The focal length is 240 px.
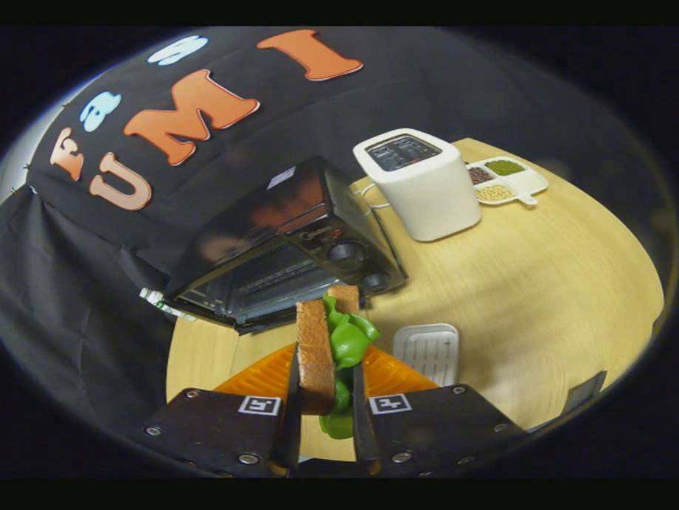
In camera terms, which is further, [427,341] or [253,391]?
[427,341]

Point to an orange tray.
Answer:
(261, 374)

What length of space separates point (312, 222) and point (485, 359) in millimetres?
248

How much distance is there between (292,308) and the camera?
38.1cm

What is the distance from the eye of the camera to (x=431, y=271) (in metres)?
0.32

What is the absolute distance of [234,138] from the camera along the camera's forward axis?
588 millimetres

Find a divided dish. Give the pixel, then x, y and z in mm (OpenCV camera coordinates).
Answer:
[507, 181], at (308, -155, 341)

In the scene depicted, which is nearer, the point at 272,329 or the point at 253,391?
the point at 253,391

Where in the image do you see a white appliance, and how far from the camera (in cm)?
[422,182], 26.7 cm

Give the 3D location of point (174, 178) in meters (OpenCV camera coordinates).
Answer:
(-0.567, -0.311, 0.656)

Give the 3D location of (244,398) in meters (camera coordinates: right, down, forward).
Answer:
(-0.033, 0.058, 0.066)

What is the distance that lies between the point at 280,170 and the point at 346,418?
755 millimetres

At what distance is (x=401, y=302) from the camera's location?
314 millimetres

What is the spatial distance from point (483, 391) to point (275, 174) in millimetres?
793

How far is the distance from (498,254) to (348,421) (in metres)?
0.29

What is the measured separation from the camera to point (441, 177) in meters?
0.26

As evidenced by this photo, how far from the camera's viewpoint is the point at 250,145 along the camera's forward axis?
0.62 m

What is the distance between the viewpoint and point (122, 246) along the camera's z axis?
2.856 feet

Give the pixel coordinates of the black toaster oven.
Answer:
(282, 245)

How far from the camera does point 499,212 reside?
31.5cm

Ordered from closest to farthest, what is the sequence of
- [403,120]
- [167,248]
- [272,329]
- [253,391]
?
[253,391] → [272,329] → [403,120] → [167,248]
